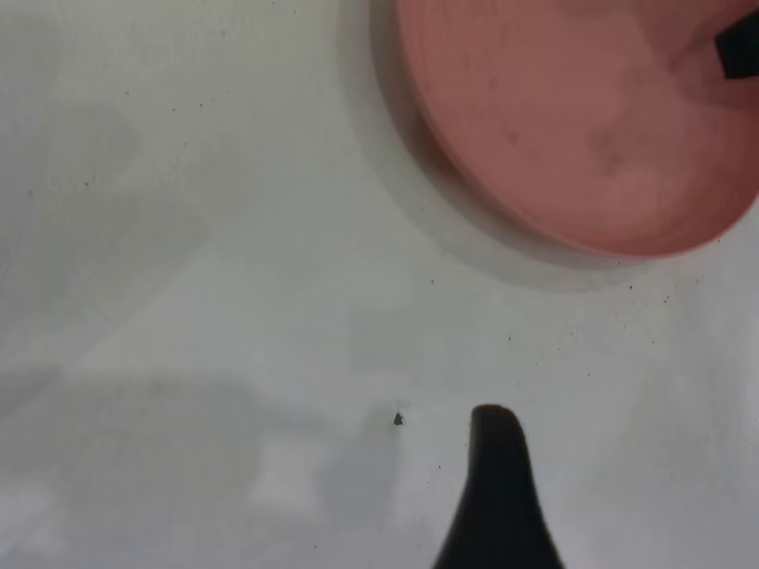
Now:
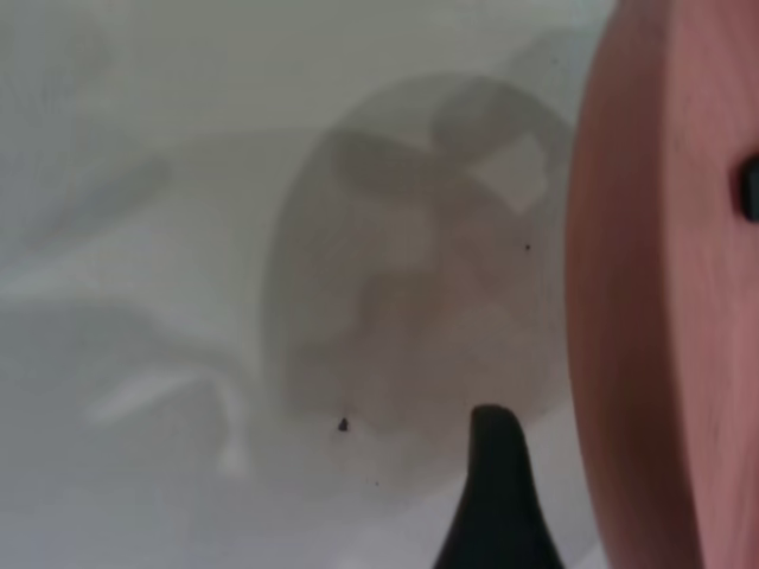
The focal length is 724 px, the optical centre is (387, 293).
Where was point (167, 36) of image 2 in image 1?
[180, 120]
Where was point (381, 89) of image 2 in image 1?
[375, 119]
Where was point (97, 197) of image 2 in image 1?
[149, 270]
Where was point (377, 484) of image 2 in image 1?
[439, 472]
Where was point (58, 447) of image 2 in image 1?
[156, 486]
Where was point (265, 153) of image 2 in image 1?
[282, 201]
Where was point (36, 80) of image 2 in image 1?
[79, 184]
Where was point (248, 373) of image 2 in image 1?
[304, 395]
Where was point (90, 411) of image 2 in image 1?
[177, 451]
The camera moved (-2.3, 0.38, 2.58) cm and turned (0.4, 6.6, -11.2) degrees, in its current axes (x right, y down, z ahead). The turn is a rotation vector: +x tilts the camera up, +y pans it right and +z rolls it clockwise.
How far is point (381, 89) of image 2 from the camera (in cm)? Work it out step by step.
Match in image 1: (375, 119)
Lens distortion: small
With the camera's turn undone = (375, 119) rotated by (-0.4, -6.6, 11.2) degrees = (326, 116)
Shift in x = 326 - 381 = -55 px
Pixels from centre = 326 - 387 = -61 px
Depth = (focal length * move right - pixels from centre * move ahead) / shift = (724 * (-2.3) - (-61) * 2.58) / (-55) = (-1665.2 - (-157.38)) / (-55) = -1507.82 / (-55) = 27.4 cm
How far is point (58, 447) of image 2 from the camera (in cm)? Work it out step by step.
Match in image 1: (156, 486)
Lens distortion: small
With the camera's turn undone = (156, 486) rotated by (-0.4, -6.6, 11.2) degrees = (24, 441)
Shift in x = 24 - 58 = -34 px
Pixels from centre = 24 - 387 = -363 px
Depth = (focal length * move right - pixels from centre * move ahead) / shift = (724 * (-2.3) - (-363) * 2.58) / (-34) = (-1665.2 - (-936.54)) / (-34) = -728.66 / (-34) = 21.4 cm
